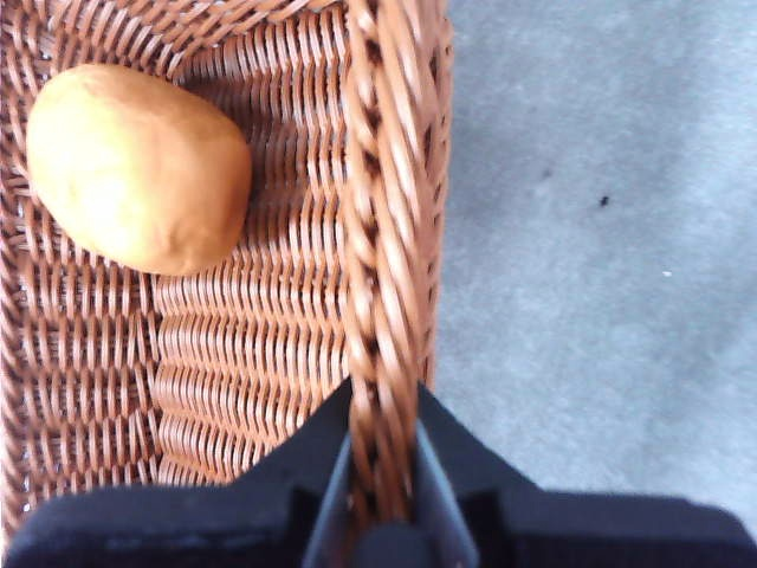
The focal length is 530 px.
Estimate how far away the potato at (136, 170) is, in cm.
16.2
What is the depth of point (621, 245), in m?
0.201
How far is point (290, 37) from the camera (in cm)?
17.5
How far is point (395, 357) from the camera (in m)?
0.094
